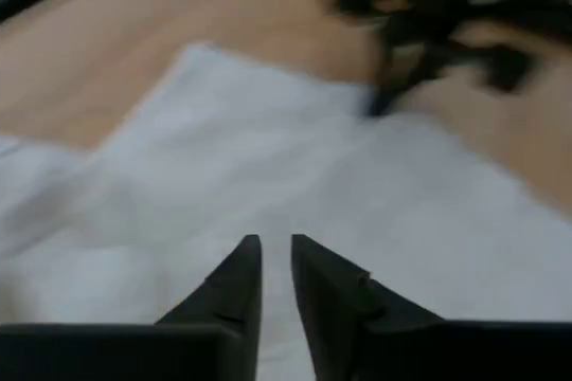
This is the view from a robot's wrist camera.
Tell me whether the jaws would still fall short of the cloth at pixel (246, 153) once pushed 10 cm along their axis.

Yes

